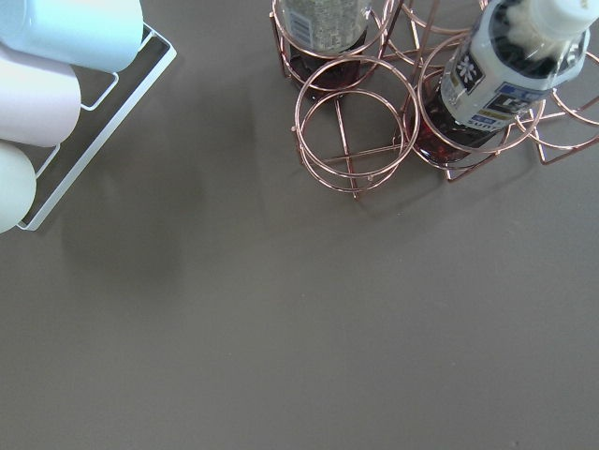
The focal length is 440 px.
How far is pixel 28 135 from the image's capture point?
1.076 ft

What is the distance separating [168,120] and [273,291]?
0.647ft

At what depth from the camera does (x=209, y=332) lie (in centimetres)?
41.0

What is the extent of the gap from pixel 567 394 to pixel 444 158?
237 millimetres

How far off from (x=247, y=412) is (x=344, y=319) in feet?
0.406

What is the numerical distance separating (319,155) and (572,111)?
0.787 feet

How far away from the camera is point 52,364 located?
0.415 meters

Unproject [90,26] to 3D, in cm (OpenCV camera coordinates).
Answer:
(-14.9, -14.2, 30.7)

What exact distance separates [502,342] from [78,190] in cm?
42.7

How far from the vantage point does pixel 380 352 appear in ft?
1.313

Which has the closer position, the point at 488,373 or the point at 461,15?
the point at 488,373

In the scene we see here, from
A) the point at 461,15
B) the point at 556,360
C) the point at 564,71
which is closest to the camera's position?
the point at 564,71

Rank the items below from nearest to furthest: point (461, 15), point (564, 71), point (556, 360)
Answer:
point (564, 71) → point (556, 360) → point (461, 15)

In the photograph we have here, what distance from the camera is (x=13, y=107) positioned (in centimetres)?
30.4

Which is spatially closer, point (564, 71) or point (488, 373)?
point (564, 71)

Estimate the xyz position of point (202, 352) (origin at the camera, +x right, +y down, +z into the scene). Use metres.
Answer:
(-0.091, 0.117, 0.409)

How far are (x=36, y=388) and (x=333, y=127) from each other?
0.378 meters

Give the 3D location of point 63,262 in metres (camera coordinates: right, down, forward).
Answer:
(-0.231, 0.034, 0.423)

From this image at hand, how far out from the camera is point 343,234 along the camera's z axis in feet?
1.352

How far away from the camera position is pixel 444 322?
39.9 cm

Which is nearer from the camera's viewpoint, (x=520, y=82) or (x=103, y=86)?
(x=520, y=82)

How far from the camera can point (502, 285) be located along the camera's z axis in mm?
399

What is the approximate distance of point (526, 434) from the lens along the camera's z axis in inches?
15.18
